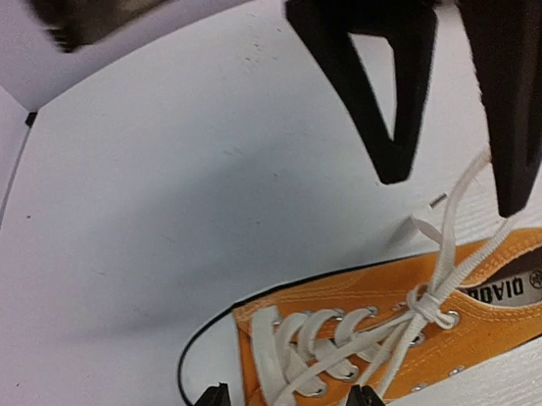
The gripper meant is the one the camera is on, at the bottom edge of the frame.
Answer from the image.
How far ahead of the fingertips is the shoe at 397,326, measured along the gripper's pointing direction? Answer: 3.4 centimetres
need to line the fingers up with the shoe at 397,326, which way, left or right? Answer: Right
